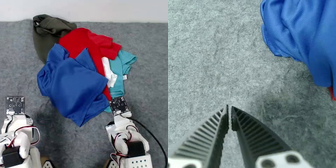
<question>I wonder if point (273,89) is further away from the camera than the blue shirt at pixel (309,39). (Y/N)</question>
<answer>Y</answer>
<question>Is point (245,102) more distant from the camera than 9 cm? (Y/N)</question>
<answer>Y</answer>
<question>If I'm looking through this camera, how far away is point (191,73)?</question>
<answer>~19.3 cm</answer>
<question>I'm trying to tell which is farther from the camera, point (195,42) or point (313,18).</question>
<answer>point (195,42)</answer>
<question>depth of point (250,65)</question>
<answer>~18.9 cm</answer>
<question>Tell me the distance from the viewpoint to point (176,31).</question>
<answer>~21.5 cm</answer>
